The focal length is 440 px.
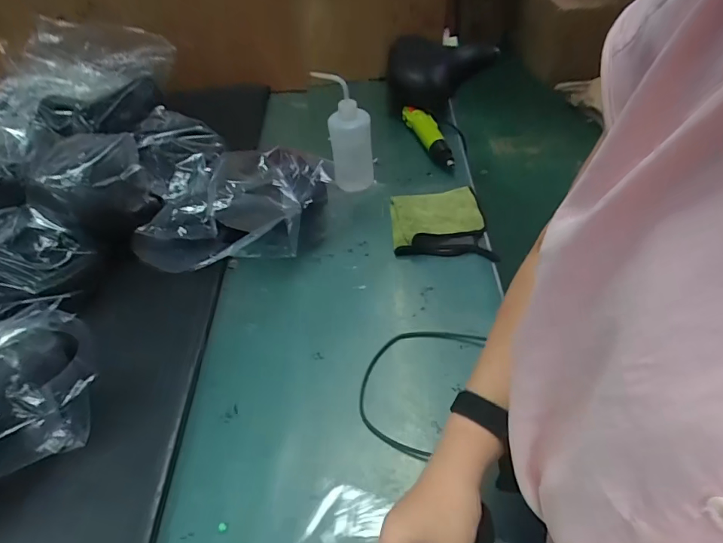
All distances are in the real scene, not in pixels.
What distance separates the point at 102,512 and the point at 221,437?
0.143m

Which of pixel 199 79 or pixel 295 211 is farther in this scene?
pixel 199 79

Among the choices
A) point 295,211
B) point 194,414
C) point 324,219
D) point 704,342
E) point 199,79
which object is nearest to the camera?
point 704,342

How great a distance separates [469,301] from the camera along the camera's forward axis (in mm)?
648

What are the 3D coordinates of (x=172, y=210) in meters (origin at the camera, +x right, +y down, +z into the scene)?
(-0.282, -0.090, 0.653)

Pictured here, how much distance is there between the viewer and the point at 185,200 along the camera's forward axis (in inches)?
26.71

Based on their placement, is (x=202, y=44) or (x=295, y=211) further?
(x=202, y=44)

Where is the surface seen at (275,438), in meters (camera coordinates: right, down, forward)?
(-0.107, 0.207, 0.544)

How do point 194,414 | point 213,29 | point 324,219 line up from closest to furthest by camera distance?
point 194,414, point 324,219, point 213,29

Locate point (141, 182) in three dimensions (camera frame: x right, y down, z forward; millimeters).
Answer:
(-362, -146, 722)

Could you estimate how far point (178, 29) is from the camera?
3.484 feet

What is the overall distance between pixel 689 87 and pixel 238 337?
588mm

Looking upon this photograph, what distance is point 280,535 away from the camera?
1.557 feet

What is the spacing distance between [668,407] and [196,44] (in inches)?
49.17

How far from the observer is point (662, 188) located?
186 mm

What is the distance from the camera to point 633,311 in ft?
0.639

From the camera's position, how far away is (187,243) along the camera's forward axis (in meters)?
0.640

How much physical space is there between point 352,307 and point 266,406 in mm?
192

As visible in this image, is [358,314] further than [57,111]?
No

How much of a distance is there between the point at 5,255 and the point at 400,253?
1.908 feet

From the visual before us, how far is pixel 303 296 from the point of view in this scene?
685mm

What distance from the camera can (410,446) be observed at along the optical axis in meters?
0.522

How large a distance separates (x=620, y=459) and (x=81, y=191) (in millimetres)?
707
